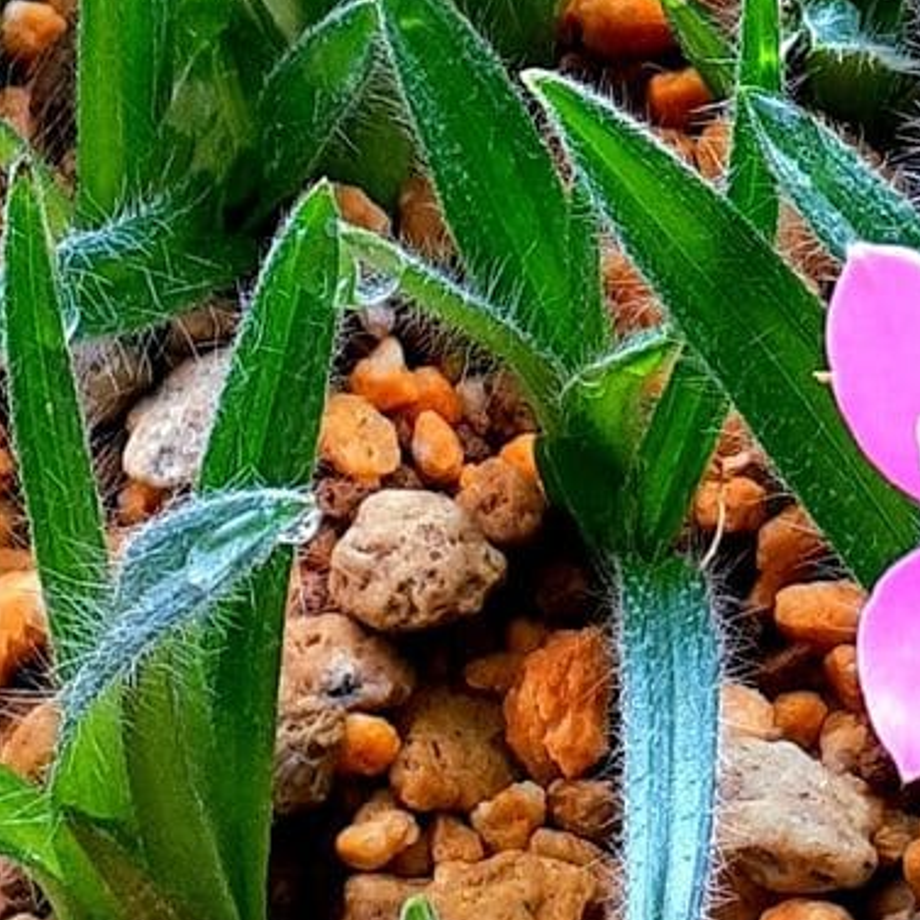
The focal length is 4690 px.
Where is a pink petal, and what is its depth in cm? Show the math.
Location: (906, 357)
Opposite edges: (899, 247), (918, 501)
Size in pixels = sqrt((918 - 899)^2 + (501 - 247)^2) = 255 px
Physical size ≈ 1.2 cm
Distance = focal length * physical size / size in pixels = 4690 * 1.2 / 255 = 22.1 cm
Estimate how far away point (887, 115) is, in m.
0.317
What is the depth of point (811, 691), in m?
0.295
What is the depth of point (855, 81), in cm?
31.3
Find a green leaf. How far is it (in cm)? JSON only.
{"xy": [274, 464], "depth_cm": 27.3}
